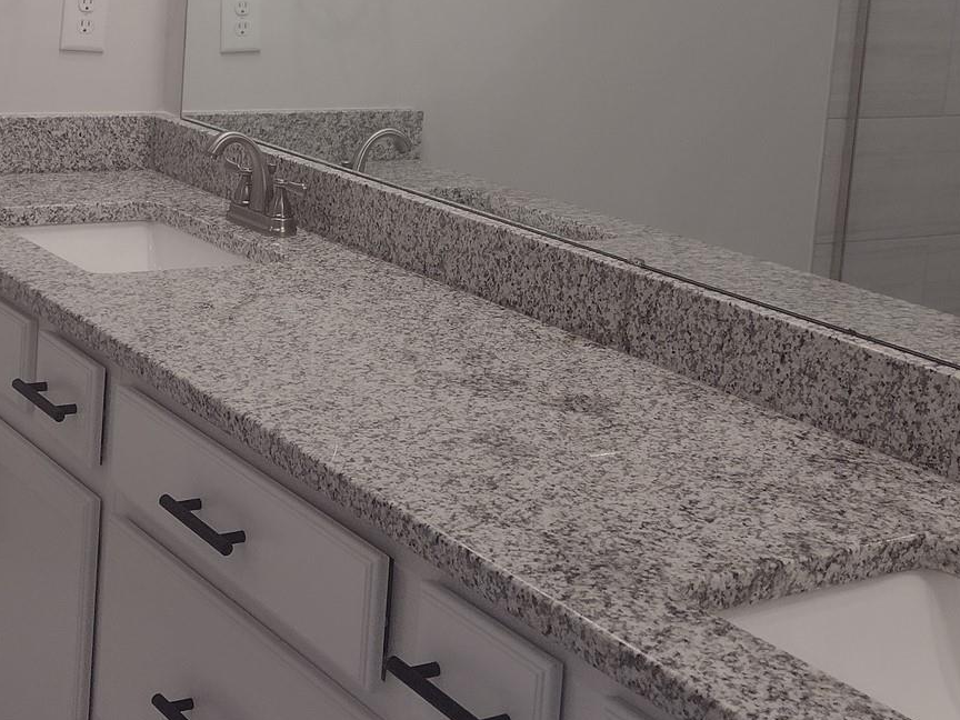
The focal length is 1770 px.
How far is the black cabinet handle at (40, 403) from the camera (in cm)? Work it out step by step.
Opposite edges: (16, 378), (70, 416)
True span: about 8.1 cm
Span in the image = sqrt((70 - 16)^2 + (416 - 378)^2) = 66 px
Depth = focal length * true span / span in the image = 1770 * 8.1 / 66 = 217.2 cm
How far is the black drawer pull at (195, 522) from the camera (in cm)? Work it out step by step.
Opposite edges: (160, 496), (233, 552)
True span: about 9.4 cm
Span in the image = sqrt((233 - 160)^2 + (552 - 496)^2) = 92 px
Depth = focal length * true span / span in the image = 1770 * 9.4 / 92 = 180.8 cm
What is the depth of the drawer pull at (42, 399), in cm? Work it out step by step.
Opposite edges: (16, 378), (70, 417)
True span: about 8.1 cm
Span in the image = sqrt((70 - 16)^2 + (417 - 378)^2) = 67 px
Depth = focal length * true span / span in the image = 1770 * 8.1 / 67 = 214.0 cm
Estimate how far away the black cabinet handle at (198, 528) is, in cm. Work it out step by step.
Opposite edges: (159, 496), (233, 551)
True span: about 9.4 cm
Span in the image = sqrt((233 - 159)^2 + (551 - 496)^2) = 92 px
Depth = focal length * true span / span in the image = 1770 * 9.4 / 92 = 180.8 cm
